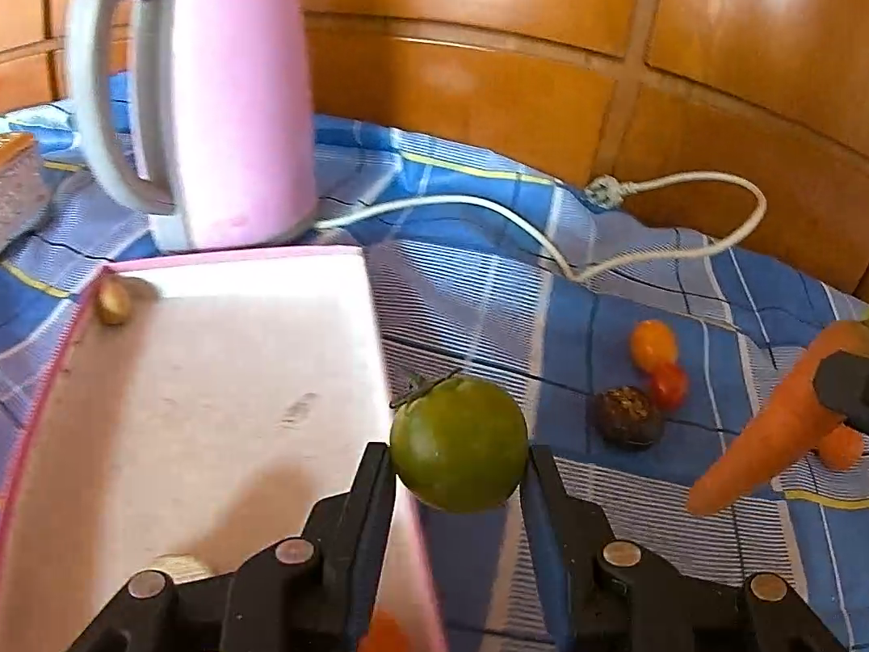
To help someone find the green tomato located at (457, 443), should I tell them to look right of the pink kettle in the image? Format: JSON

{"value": "yes"}

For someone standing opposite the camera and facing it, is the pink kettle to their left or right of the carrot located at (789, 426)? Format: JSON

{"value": "right"}

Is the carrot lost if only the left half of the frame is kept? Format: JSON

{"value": "yes"}

